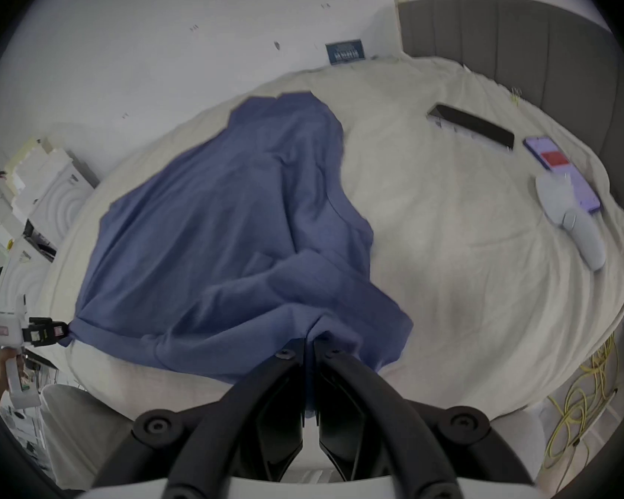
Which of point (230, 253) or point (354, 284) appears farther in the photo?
point (230, 253)

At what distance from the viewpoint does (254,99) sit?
1.306 feet

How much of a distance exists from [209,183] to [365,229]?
25.9 centimetres

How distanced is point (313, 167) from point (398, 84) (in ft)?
1.183

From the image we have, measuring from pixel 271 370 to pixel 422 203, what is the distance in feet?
0.634

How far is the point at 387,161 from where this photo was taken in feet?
0.765

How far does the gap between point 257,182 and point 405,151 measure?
193 mm

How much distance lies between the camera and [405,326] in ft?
0.430

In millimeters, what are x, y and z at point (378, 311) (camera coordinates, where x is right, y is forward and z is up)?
(46, 139, -43)

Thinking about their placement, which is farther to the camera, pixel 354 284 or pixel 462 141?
pixel 462 141

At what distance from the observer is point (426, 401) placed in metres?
0.108

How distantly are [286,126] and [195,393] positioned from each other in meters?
0.396

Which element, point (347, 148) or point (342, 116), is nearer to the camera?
point (347, 148)

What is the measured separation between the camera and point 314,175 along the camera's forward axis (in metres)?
0.232

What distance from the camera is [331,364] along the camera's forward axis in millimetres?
75

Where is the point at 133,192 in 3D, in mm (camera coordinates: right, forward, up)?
(-455, 399, 146)

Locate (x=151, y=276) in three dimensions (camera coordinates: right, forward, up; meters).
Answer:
(-0.215, 0.228, -0.036)

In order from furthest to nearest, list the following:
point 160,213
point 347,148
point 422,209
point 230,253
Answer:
point 160,213
point 347,148
point 230,253
point 422,209

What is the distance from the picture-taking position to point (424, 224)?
0.576ft

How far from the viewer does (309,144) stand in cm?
26.9

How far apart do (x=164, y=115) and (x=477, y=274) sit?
1.446 m

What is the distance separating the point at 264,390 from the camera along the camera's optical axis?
2.38 inches

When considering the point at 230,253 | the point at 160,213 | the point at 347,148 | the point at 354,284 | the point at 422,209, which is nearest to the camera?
the point at 354,284
